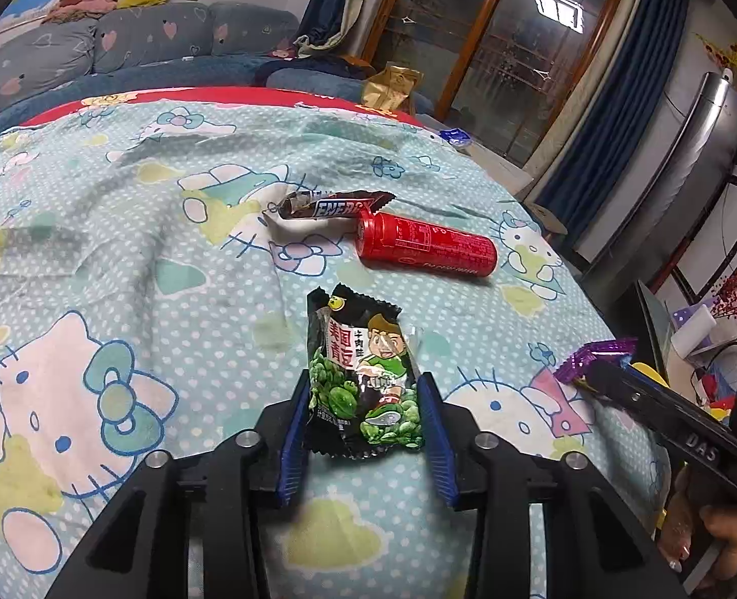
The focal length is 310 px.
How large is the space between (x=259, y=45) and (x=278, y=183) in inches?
110.34

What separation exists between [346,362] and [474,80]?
256.2cm

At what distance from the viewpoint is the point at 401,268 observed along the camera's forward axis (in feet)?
0.624

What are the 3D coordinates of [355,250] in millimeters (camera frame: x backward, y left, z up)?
(-190, 8, 30)

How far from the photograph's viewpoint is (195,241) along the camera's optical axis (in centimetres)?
14.9

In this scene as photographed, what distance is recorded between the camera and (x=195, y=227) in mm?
156

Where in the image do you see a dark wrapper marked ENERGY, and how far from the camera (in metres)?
(334, 206), 0.175 metres

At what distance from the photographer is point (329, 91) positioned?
1.378m

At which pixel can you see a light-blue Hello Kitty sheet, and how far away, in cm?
(115, 254), 11.3 cm

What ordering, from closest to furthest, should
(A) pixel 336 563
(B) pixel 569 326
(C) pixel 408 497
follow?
(A) pixel 336 563
(C) pixel 408 497
(B) pixel 569 326

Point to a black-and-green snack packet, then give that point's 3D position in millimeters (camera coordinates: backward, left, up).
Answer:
(365, 376), at (-118, 1, -30)

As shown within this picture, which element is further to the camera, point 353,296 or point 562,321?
point 562,321

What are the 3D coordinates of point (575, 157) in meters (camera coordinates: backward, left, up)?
(-1.476, -1.277, 0.885)

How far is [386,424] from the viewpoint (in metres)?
0.107

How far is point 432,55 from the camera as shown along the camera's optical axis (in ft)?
6.142

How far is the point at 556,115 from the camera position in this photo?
1609 mm

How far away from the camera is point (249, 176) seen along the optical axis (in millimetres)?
197

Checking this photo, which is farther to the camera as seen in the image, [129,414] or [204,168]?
[204,168]

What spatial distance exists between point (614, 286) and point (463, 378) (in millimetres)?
1870

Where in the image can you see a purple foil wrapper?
(587, 355)

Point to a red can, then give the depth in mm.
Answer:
(425, 246), 183 mm

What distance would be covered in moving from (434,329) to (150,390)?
137 mm
